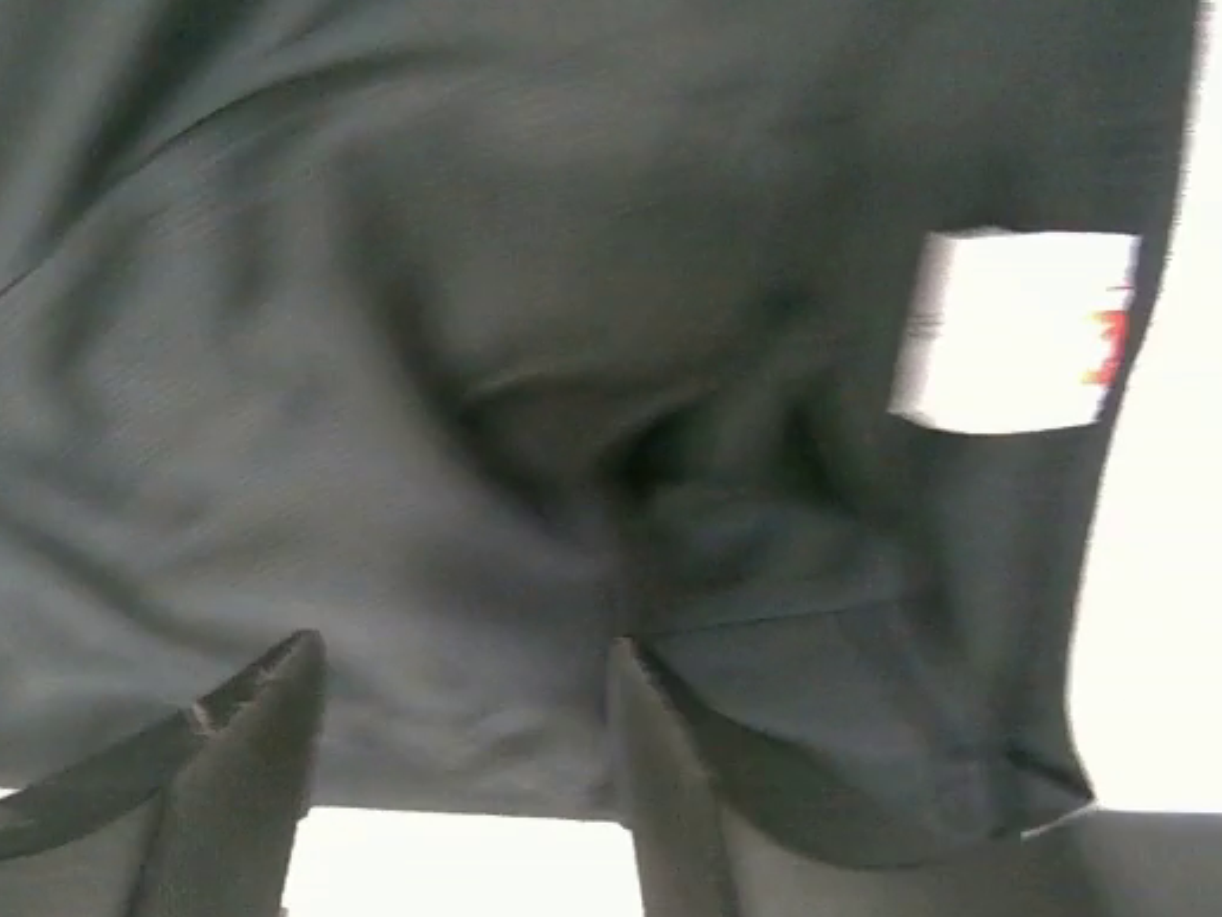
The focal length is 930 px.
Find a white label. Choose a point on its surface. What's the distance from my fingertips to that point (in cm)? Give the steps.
Where the fingertips would meet: at (465, 655), depth ≈ 14.9 cm
White label: at (1014, 330), depth ≈ 14.0 cm
Forward = object depth - fingertip depth = 14.0 - 14.9 = -0.9 cm
Right of the fingertips ≈ 8.4 cm
Down from the fingertips ≈ -5.0 cm
Distance = √(forward² + right² + down²) = √((-0.9)² + 8.4² + (-5.0)²) = 9.8 cm
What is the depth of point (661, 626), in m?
0.178
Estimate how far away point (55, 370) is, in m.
0.170
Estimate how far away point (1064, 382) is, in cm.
14.3
